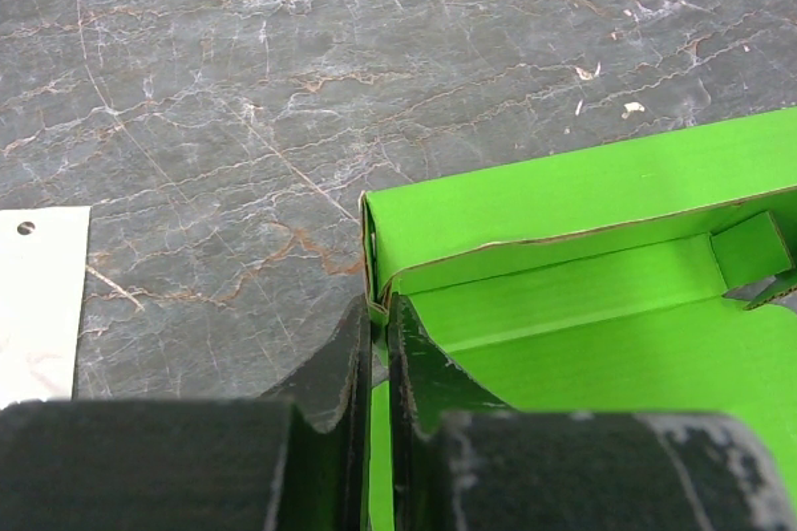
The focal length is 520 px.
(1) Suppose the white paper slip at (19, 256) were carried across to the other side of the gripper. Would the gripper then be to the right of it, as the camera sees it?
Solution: no
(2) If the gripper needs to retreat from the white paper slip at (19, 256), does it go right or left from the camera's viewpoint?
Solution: right
